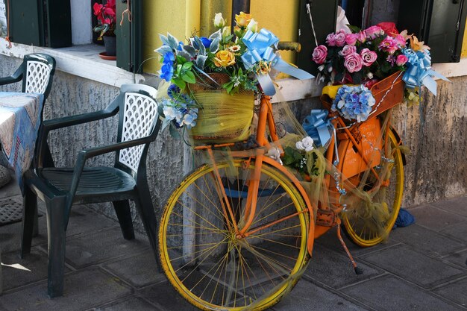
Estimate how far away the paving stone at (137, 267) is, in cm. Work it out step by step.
Edge pixels: (106, 269), (152, 255)
Actual size ≈ 29.3 cm
Size in the image = √((152 - 106)² + (269 - 255)²) = 48 px
Focal length ≈ 680 px
Depth = focal length · actual size / size in the image = 680 · 29.3 / 48 = 415.1 cm
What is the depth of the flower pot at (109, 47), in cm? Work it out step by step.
Edge pixels: (109, 35), (109, 55)
Actual size ≈ 14.5 cm
Size in the image = 55 - 35 = 20 px
Depth = focal length · actual size / size in the image = 680 · 14.5 / 20 = 493.0 cm
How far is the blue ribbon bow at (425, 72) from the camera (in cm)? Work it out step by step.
Edge pixels: (402, 50), (449, 81)
Actual size ≈ 36.0 cm
Size in the image = √((449 - 402)² + (81 - 50)²) = 56 px
Depth = focal length · actual size / size in the image = 680 · 36.0 / 56 = 437.1 cm
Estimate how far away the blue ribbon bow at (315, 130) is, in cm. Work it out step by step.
Edge pixels: (318, 109), (318, 146)
Actual size ≈ 23.1 cm
Size in the image = 146 - 109 = 37 px
Depth = focal length · actual size / size in the image = 680 · 23.1 / 37 = 424.5 cm
